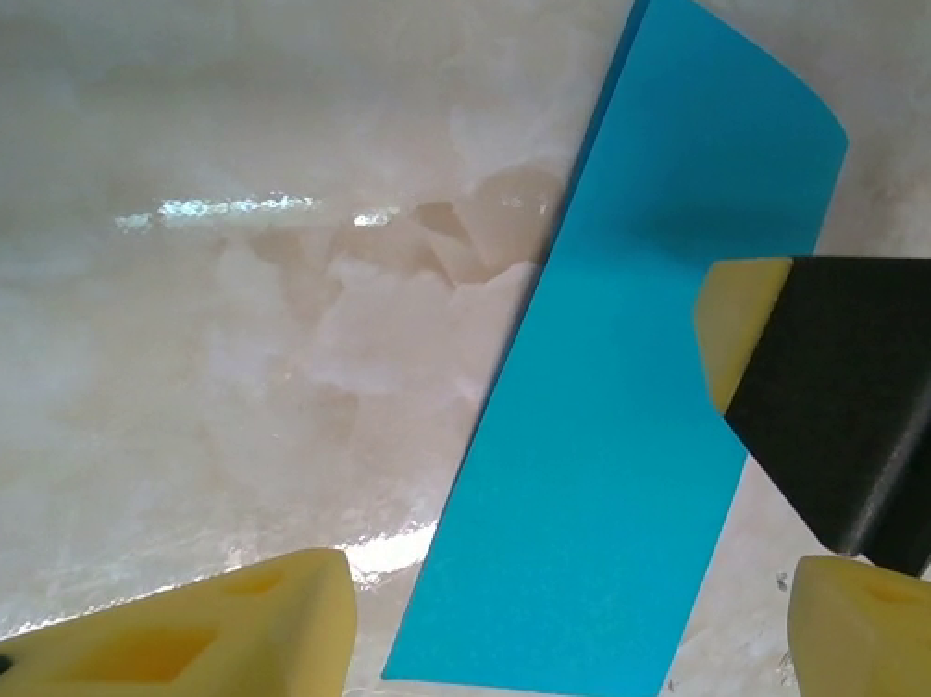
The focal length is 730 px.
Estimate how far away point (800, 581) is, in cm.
8.9
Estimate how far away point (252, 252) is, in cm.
14.6
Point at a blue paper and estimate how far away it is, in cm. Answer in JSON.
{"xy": [589, 501], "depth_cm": 20.9}
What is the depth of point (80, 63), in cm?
12.4
